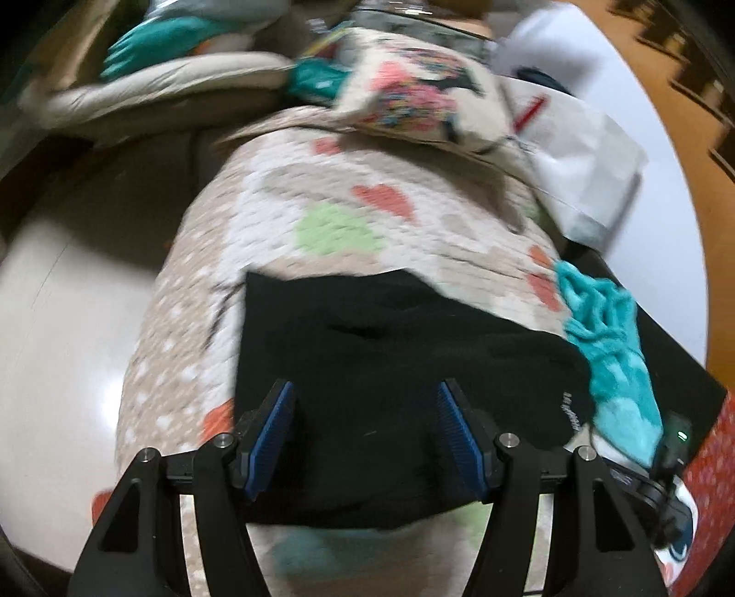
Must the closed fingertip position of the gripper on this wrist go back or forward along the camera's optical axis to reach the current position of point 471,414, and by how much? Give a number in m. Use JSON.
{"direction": "back", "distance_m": 0.043}

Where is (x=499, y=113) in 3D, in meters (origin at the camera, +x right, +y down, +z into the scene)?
(0.244, -0.360, 0.384)

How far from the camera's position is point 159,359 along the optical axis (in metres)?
0.173

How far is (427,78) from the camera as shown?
33.4 cm

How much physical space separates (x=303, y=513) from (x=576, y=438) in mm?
364

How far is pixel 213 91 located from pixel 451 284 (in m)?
0.448

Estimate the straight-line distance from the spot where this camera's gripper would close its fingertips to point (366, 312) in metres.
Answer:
0.090

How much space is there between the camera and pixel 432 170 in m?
0.433

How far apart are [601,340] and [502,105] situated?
1.635 ft

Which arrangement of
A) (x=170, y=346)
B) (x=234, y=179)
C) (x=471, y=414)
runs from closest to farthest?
(x=471, y=414) → (x=170, y=346) → (x=234, y=179)

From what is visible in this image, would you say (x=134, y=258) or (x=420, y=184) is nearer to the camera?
(x=420, y=184)

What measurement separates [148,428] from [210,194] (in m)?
0.264

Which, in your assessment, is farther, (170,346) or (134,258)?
(134,258)

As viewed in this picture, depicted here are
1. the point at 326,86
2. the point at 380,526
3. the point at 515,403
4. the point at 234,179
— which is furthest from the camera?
the point at 326,86

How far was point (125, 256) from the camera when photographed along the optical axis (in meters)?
0.489

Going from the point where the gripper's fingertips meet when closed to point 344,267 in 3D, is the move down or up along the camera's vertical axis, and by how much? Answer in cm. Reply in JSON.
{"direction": "up", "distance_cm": 7.4}

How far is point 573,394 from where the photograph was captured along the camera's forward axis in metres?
0.269

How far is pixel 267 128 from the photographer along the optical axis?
0.353 metres

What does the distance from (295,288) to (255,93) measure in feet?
1.236

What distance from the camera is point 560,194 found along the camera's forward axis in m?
0.493

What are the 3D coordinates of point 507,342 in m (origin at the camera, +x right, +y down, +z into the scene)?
(0.147, 0.035, 0.268)

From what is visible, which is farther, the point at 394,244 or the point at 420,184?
the point at 420,184

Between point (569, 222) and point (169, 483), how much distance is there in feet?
2.403

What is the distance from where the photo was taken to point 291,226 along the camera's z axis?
264mm

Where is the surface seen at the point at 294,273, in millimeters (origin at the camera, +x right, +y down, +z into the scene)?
(-61, -31, 233)

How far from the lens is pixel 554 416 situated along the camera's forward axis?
0.244m

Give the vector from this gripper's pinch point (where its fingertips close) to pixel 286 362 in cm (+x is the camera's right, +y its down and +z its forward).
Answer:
(-5.1, -0.1, 4.3)
